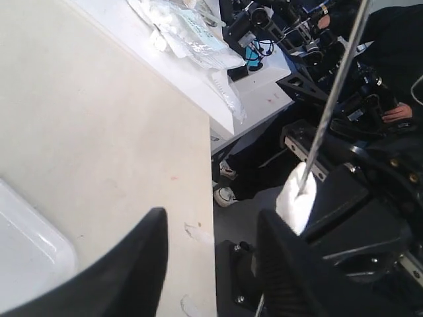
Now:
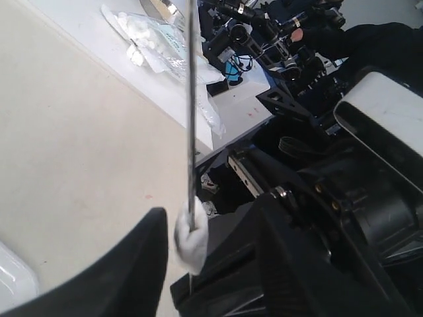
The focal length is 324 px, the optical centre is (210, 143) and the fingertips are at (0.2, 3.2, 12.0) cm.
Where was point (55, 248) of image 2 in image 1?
[90, 223]
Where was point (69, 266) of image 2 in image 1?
[103, 240]
